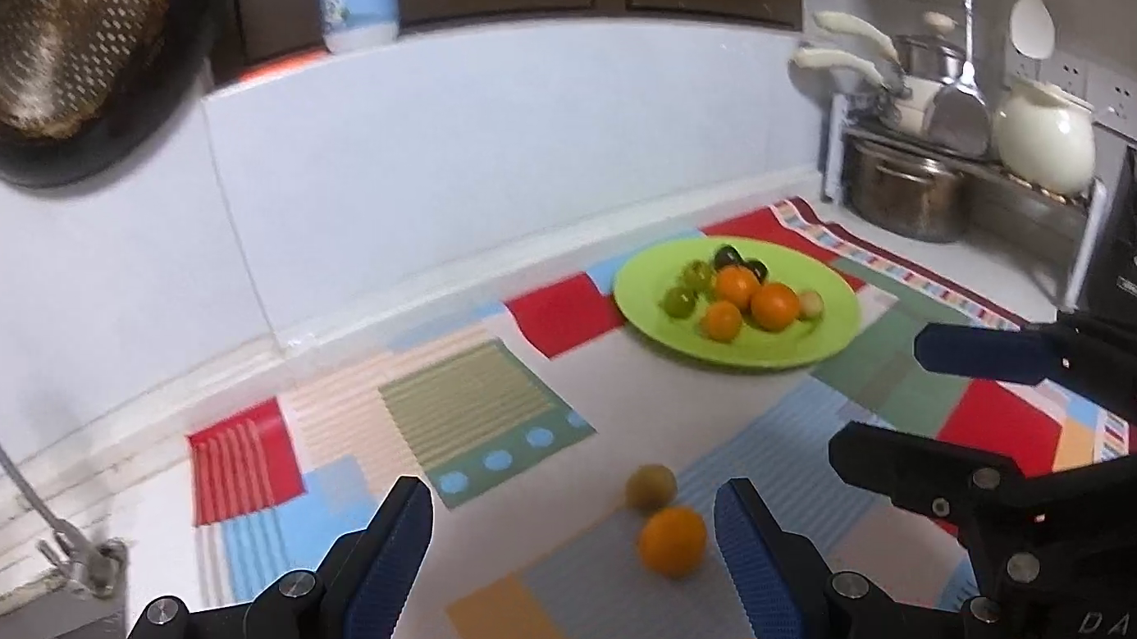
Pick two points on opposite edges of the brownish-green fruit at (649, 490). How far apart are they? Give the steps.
True size ≈ 2.7 cm
Endpoints: (625, 490), (677, 490)
Size in the image = 677 − 625 = 52 px
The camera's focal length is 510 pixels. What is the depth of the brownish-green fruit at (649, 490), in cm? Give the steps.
Distance from the camera = focal length × true size ÷ size in the image = 510 × 2.7 ÷ 52 = 26.5 cm
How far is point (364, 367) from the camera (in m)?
0.362
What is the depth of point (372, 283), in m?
0.368
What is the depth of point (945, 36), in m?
0.431
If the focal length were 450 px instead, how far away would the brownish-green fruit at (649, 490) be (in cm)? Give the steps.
Distance from the camera = focal length × true size ÷ size in the image = 450 × 2.7 ÷ 52 = 23.4 cm
